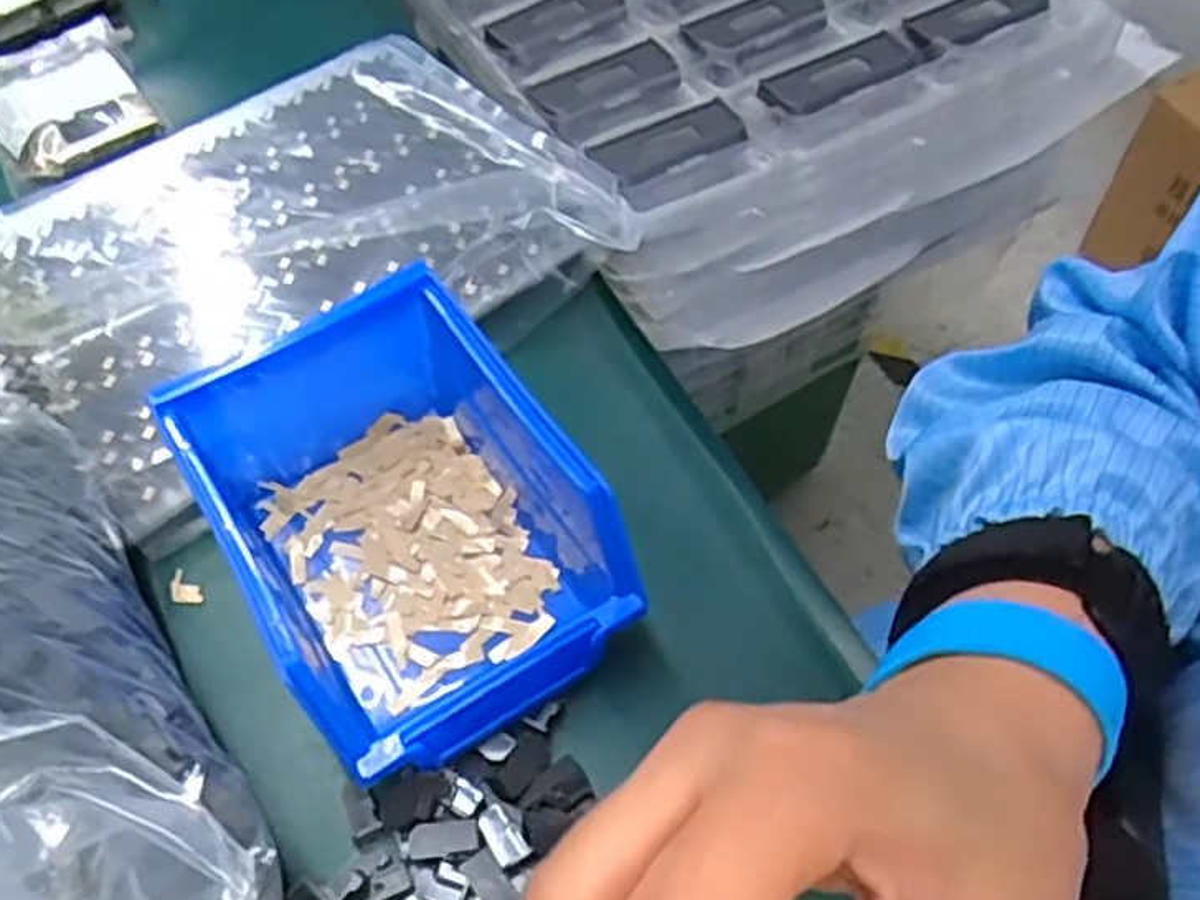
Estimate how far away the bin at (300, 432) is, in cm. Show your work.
Endpoints: (313, 318), (514, 720)
Actual size: about 15.4 cm
Apparent size = sqrt((514 - 313)^2 + (720 - 318)^2) = 449 px
Focal length: about 990 px
Distance from the camera = focal length * actual size / apparent size = 990 * 15.4 / 449 = 34.0 cm
